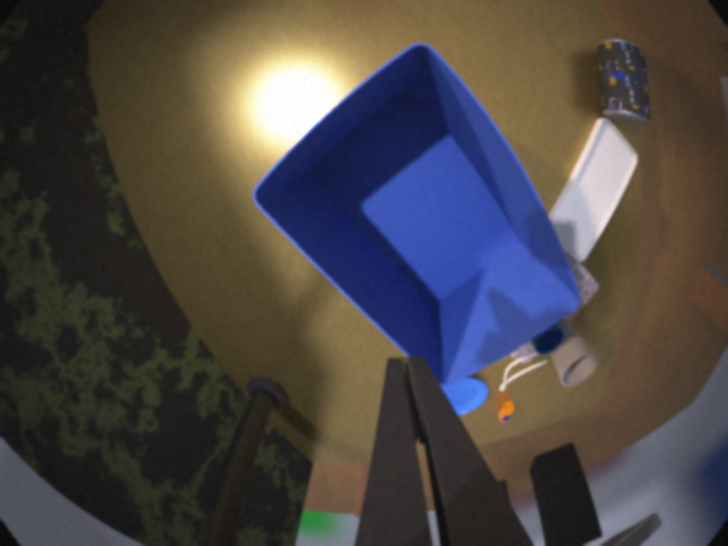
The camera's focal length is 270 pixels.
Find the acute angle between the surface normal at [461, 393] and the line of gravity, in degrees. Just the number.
0
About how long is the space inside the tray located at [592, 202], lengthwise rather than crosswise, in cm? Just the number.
20.5
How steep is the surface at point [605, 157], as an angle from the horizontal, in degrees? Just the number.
0
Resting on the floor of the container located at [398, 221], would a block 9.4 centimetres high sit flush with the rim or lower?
yes
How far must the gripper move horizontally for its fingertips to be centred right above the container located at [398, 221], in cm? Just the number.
3.6
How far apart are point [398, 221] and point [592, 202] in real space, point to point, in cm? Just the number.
30.2
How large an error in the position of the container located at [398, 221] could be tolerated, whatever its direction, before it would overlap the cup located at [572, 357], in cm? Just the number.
15.2
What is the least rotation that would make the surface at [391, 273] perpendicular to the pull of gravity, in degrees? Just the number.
89
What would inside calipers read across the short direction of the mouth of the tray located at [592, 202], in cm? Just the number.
9.8
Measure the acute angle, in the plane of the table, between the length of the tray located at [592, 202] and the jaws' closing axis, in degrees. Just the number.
65
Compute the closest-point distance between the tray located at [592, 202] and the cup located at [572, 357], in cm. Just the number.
10.7
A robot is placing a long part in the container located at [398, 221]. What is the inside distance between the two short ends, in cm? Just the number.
25.8
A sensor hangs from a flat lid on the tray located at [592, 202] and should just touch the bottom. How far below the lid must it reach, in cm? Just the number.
1.1
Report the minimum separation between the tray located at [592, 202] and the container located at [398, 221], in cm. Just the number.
4.0
